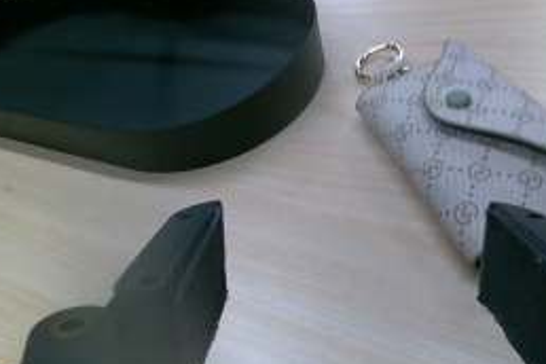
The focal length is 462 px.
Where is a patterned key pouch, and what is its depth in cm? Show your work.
Location: (490, 164)
Edge pixels: (419, 193), (539, 106)
Size in pixels = sqrt((539 - 419)**2 + (193 - 106)**2) = 148 px
True size ~ 6.1 cm
Distance from the camera = focal length * true size / size in pixels = 462 * 6.1 / 148 = 19.0 cm
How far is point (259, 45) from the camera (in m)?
0.293
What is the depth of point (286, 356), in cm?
16.7
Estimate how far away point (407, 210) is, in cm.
19.8
